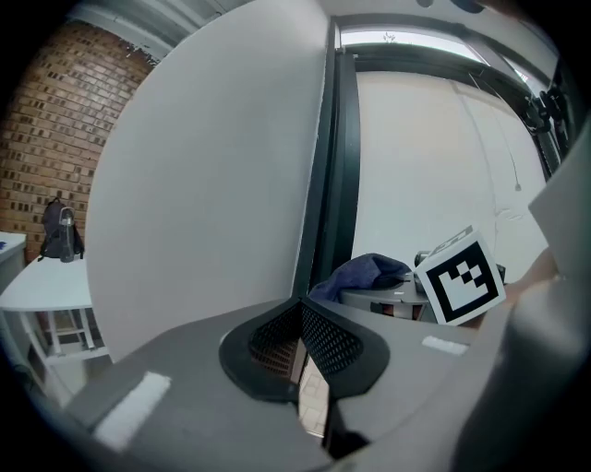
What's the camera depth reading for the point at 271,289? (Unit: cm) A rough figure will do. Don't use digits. twenty-four centimetres
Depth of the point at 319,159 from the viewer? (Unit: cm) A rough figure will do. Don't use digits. twenty-seven centimetres
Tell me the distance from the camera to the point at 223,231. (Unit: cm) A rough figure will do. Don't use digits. sixteen centimetres
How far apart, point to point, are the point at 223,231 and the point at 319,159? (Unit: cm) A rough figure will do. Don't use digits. twenty-three centimetres
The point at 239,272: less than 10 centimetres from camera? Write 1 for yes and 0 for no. 0
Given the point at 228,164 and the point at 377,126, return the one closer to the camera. the point at 228,164
